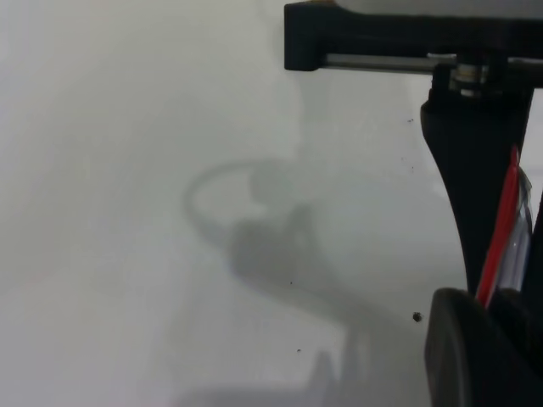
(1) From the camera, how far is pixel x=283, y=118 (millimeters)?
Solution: Approx. 300 mm.
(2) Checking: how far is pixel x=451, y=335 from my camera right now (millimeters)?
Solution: Approx. 103 mm.
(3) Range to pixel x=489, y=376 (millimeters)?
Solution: Approx. 89 mm.
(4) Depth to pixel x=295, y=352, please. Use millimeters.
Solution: Approx. 248 mm.
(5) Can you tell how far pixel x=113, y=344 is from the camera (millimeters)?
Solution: Approx. 244 mm.
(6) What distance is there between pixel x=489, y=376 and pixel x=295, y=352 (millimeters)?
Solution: Approx. 166 mm.
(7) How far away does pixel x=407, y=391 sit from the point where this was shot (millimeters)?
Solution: Approx. 244 mm.
